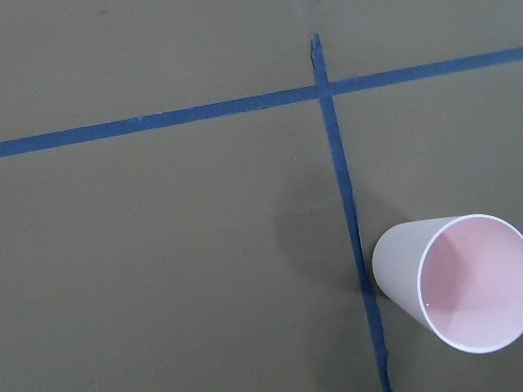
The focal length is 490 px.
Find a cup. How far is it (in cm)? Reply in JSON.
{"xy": [463, 273], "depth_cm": 34.7}
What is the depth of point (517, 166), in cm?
38.3
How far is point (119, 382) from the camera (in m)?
0.324
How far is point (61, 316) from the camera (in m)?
0.322
